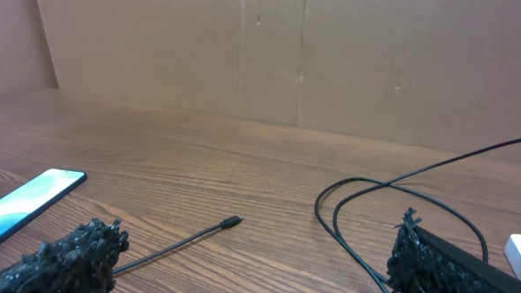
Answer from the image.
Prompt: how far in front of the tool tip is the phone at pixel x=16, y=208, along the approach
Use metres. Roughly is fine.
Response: 0.23

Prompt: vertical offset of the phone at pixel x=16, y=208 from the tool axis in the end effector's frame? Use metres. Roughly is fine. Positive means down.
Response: 0.18

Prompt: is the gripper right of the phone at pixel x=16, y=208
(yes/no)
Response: Yes

